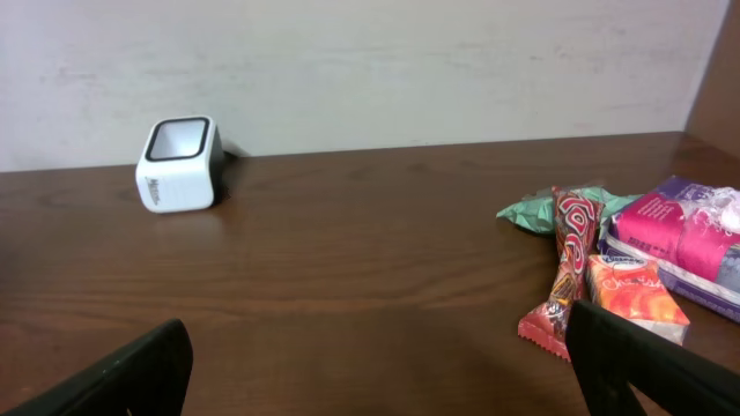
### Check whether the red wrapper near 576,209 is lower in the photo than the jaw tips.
No.

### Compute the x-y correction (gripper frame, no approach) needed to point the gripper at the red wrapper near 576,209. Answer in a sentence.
The sideways and vertical offset from the gripper's axis to the red wrapper near 576,209 is 19.0 centimetres to the right and 7.3 centimetres down.

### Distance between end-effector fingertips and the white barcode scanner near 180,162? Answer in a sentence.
From the fingertips, the distance to the white barcode scanner near 180,162 comes to 41.1 centimetres.

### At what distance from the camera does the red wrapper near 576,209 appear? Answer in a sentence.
The distance from the camera to the red wrapper near 576,209 is 34.2 centimetres.

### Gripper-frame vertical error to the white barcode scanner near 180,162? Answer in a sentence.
For the arm to point straight at the white barcode scanner near 180,162, its up/down shift in the gripper's own frame is 6.2 centimetres down.

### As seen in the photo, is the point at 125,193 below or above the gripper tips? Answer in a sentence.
In the photo, the point at 125,193 is above the gripper tips.

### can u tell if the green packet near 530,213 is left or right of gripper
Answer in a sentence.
The lateral correction needed for the green packet near 530,213 is to the right.

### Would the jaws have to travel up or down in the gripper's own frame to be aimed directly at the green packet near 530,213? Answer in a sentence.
To aim directly at the green packet near 530,213, the end effector must shift, in its own frame, down.

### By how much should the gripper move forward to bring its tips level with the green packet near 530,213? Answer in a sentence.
The forward offset of the green packet near 530,213 from the gripper's fingertips along the tool axis is 28.0 centimetres.

